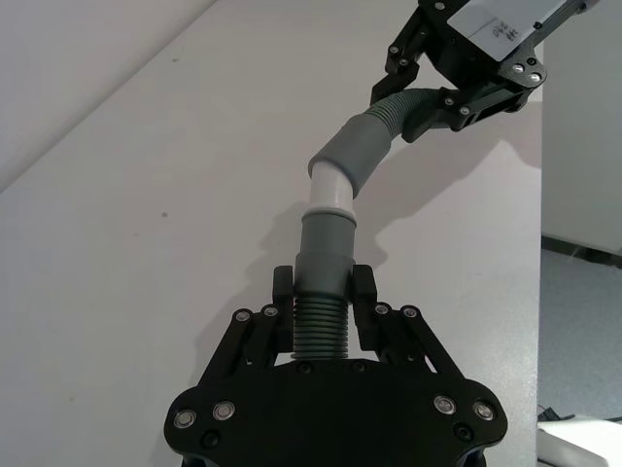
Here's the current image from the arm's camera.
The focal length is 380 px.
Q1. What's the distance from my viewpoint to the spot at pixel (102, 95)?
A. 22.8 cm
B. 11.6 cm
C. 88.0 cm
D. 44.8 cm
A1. D

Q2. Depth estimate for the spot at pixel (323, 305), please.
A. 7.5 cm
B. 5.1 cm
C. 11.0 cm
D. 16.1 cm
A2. D

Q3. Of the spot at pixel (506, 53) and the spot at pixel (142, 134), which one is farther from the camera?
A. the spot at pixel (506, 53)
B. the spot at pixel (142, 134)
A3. B

